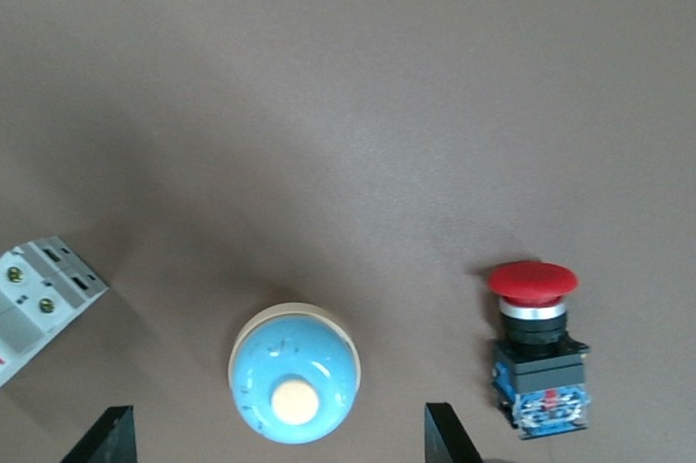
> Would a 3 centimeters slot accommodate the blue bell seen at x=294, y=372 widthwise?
no
